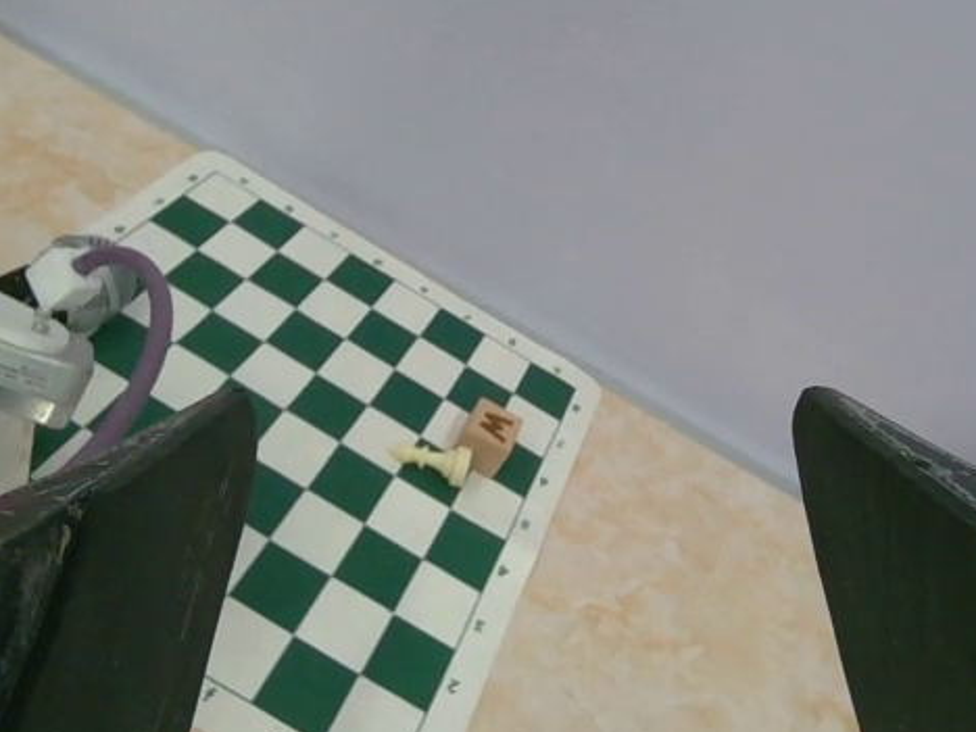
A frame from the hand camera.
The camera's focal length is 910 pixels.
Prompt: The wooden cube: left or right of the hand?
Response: left

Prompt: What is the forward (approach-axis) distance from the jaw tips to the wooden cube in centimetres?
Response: 20.3 centimeters

